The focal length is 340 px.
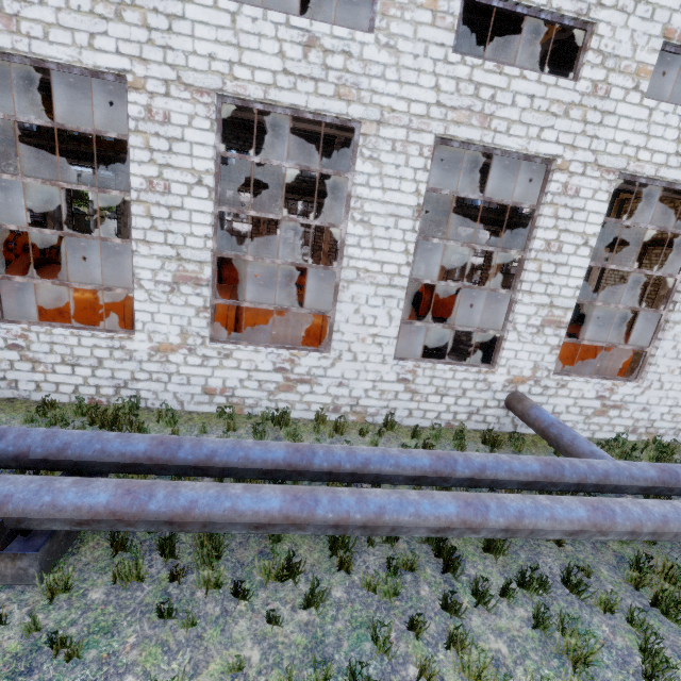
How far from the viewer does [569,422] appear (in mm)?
9820

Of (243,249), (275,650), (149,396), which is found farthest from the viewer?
(243,249)

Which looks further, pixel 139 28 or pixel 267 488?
pixel 139 28

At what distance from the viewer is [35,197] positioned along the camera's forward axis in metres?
55.2

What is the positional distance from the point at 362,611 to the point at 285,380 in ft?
16.6

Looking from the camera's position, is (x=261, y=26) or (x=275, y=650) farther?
(x=261, y=26)

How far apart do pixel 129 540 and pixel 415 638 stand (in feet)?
13.5

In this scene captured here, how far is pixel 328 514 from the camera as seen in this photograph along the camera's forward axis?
4363 millimetres

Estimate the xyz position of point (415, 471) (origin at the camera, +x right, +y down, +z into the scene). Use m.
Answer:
(1.22, 2.14, 5.55)

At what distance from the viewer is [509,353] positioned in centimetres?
895

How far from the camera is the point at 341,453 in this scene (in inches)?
215

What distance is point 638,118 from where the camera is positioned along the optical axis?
7.58m

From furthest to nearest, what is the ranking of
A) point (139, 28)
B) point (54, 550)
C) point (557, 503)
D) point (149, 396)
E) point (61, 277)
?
1. point (61, 277)
2. point (149, 396)
3. point (139, 28)
4. point (557, 503)
5. point (54, 550)

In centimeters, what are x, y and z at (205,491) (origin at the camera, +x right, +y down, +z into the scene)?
(-170, 190, 429)

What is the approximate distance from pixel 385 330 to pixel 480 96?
533cm

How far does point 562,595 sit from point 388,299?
607cm

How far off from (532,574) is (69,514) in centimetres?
622

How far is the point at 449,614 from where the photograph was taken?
4520 millimetres

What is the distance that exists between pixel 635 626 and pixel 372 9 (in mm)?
11000

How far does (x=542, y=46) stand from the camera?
380 inches

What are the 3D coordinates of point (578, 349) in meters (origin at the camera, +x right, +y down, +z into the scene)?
(8.74, 0.33, 12.52)

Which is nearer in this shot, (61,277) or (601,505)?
(601,505)

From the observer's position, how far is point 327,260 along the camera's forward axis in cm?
2562
